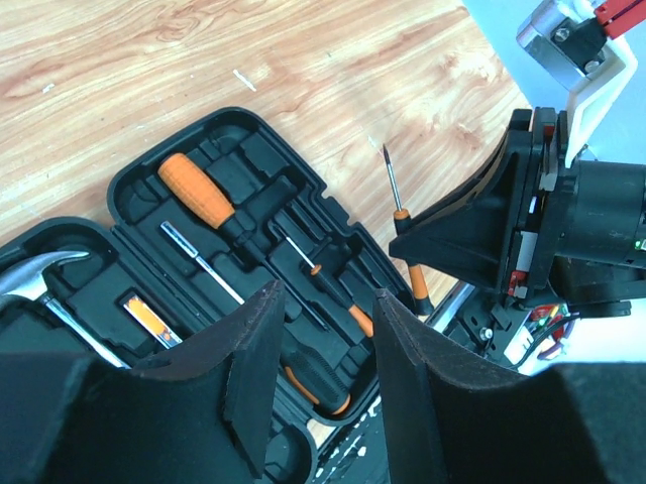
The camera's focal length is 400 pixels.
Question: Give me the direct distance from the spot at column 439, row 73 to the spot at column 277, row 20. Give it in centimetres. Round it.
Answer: ~22 centimetres

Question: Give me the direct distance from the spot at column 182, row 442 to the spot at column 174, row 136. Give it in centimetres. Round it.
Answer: ~28 centimetres

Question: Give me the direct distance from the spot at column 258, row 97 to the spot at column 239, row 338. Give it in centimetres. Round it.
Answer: ~33 centimetres

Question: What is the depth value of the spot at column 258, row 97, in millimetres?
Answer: ~372 millimetres

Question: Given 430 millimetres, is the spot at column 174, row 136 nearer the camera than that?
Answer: Yes

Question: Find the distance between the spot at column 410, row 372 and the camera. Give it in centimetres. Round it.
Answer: ~8 centimetres

